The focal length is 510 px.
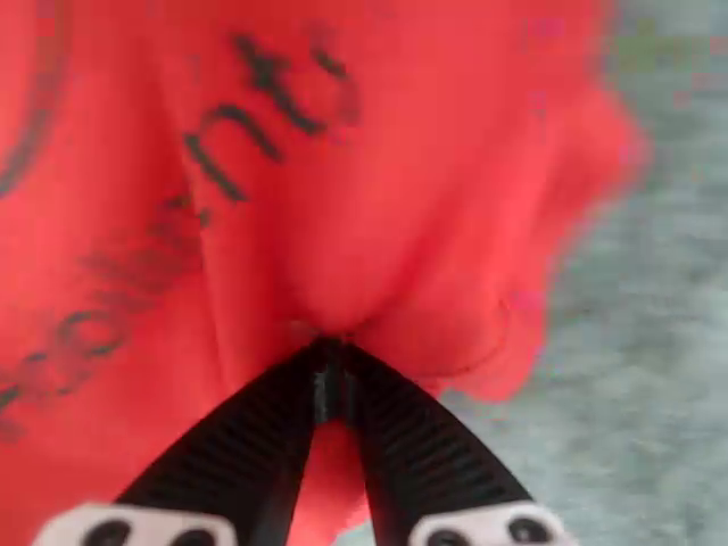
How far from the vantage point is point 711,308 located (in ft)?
0.372

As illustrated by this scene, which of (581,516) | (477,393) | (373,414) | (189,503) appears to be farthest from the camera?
(581,516)

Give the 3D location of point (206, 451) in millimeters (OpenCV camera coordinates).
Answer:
(-30, 31, 91)

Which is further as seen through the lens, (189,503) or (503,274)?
(503,274)

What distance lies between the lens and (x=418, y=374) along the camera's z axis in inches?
4.92

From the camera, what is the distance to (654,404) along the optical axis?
0.128 m

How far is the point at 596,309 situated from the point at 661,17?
0.059m

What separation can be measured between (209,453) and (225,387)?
45 millimetres

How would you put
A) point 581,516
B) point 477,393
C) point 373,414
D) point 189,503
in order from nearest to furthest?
point 189,503, point 373,414, point 477,393, point 581,516

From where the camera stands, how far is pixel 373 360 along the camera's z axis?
0.397 feet

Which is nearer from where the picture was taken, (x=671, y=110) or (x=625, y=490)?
(x=671, y=110)

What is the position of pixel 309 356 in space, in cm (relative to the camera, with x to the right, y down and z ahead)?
(-1.6, 2.0, 12.2)

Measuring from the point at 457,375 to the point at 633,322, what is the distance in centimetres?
4.1

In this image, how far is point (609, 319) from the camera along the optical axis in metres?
0.116

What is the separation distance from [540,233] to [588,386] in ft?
0.151

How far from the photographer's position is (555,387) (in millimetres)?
128

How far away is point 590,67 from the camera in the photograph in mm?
88

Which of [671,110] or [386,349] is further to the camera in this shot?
[386,349]

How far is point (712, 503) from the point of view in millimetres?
145

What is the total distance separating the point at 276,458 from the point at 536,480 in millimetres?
86

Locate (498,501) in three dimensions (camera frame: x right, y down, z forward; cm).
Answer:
(2.0, 3.7, 8.3)

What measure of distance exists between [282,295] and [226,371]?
0.027 m

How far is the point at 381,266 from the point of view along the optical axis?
115 mm
